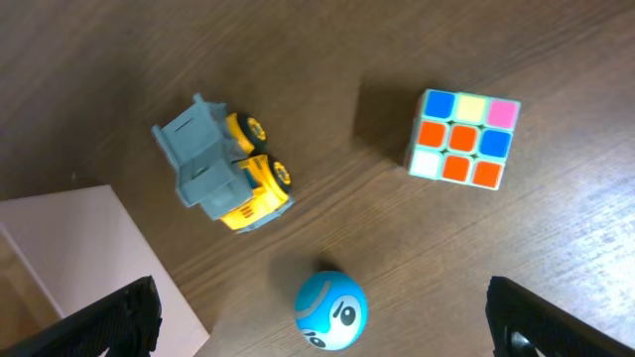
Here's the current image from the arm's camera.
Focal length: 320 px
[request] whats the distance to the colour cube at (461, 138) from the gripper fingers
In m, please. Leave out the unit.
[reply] 0.153
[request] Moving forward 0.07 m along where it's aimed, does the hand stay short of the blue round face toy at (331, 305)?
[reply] yes
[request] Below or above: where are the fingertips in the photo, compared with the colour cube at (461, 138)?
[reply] below
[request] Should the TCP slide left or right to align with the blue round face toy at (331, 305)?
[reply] right
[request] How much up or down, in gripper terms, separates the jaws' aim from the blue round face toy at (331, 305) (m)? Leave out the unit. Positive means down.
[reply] +0.110
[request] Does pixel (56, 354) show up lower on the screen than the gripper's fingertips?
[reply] yes
